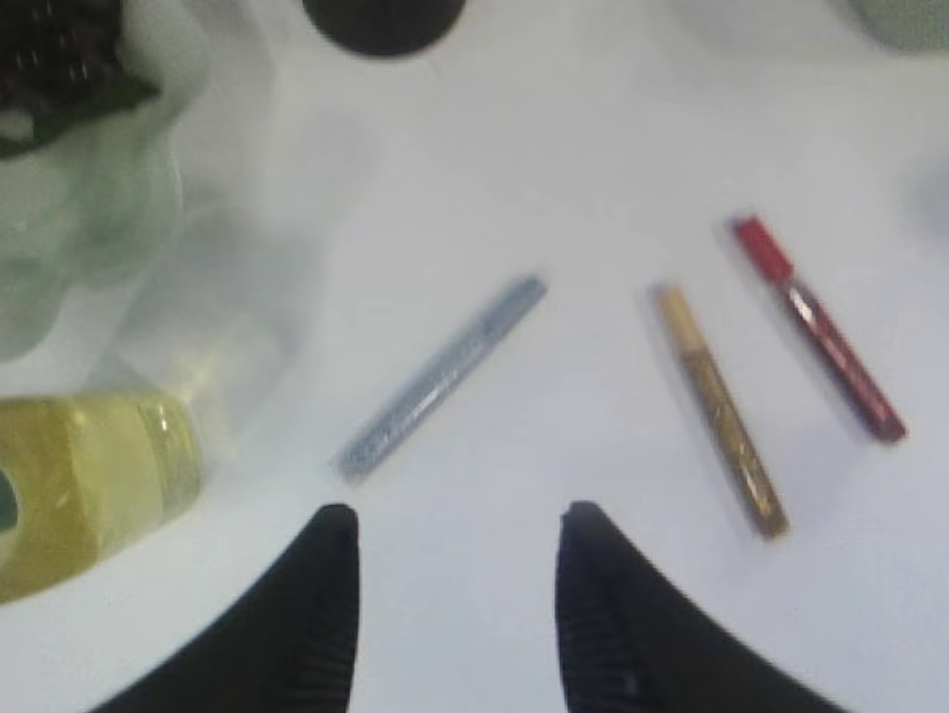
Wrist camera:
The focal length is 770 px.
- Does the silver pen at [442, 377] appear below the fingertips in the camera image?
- No.
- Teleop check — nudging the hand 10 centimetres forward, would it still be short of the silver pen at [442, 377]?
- Yes.
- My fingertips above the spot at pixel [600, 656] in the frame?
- Yes.
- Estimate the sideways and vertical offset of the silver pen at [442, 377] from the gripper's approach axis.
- Left by 0.5 centimetres, then down by 6.6 centimetres.
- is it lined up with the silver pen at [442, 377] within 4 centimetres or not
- No.
